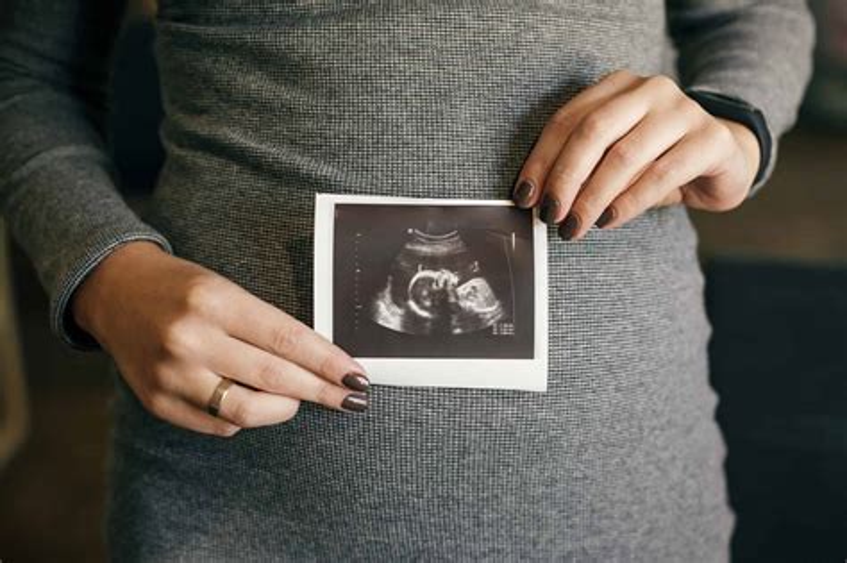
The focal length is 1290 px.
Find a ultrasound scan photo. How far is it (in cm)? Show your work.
Location: (433, 281)
Edges: (333, 274), (533, 286)
Size in pixels = √((533 - 333)² + (286 - 274)²) = 200 px
Actual size ≈ 9.4 cm
Depth = focal length × actual size / size in pixels = 1290 × 9.4 / 200 = 60.6 cm
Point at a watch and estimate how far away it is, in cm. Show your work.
Location: (740, 117)
Edges: (692, 88), (769, 151)
Size in pixels = √((769 - 692)² + (151 - 88)²) = 99 px
Actual size ≈ 5.1 cm
Depth = focal length × actual size / size in pixels = 1290 × 5.1 / 99 = 66.5 cm
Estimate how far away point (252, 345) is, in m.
0.596
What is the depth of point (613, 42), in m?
0.640
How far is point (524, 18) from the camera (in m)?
0.615
